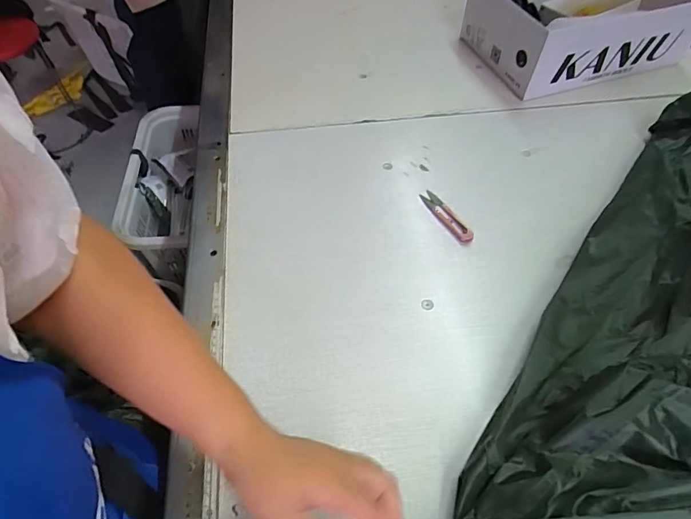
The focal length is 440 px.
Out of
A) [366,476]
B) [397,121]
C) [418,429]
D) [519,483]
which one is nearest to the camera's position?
[366,476]

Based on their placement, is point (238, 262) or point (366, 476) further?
point (238, 262)

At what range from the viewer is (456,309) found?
529mm

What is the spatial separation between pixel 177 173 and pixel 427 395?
106.8 centimetres

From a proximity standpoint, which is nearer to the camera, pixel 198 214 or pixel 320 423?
pixel 320 423

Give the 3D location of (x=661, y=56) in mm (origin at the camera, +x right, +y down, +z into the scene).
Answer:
(619, -397, 866)

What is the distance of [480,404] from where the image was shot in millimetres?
463

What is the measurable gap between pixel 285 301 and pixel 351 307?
0.265 ft

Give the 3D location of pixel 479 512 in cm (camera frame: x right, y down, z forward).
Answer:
(11.3, 21.2, 37.2)

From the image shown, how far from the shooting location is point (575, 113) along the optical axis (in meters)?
0.79

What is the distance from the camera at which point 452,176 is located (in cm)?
66.1

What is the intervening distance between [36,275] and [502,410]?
1.293 ft

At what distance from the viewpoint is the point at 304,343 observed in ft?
1.64

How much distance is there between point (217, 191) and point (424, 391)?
0.40m

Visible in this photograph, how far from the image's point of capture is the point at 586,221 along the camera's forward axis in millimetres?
606

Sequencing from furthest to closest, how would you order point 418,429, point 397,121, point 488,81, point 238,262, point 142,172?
point 142,172 → point 488,81 → point 397,121 → point 238,262 → point 418,429

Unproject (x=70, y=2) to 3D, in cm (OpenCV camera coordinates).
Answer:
(-105.5, -98.5, 169.5)

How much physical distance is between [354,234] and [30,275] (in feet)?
1.31

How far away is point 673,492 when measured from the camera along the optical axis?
353 millimetres

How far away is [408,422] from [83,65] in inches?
102.65

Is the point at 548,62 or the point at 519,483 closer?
the point at 519,483

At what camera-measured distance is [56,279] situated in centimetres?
26.5

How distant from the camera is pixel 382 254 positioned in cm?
57.4
